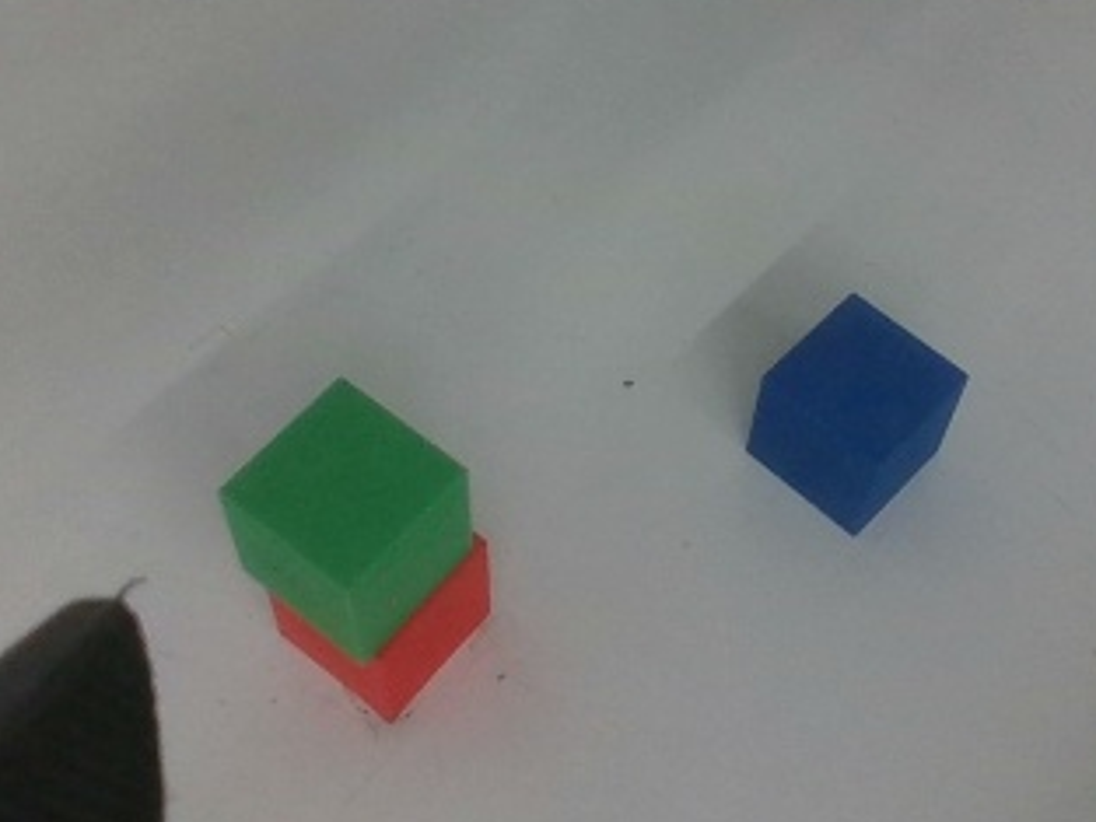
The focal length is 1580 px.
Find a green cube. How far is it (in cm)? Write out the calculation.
Location: (348, 501)
Opposite edges: (272, 443), (432, 589)
Apparent size = √((432 - 272)² + (589 - 443)²) = 217 px
Physical size ≈ 6.5 cm
Distance = focal length · physical size / apparent size = 1580 · 6.5 / 217 = 47.3 cm
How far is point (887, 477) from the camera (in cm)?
52.7
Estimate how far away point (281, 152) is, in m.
0.65
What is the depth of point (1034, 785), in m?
0.50
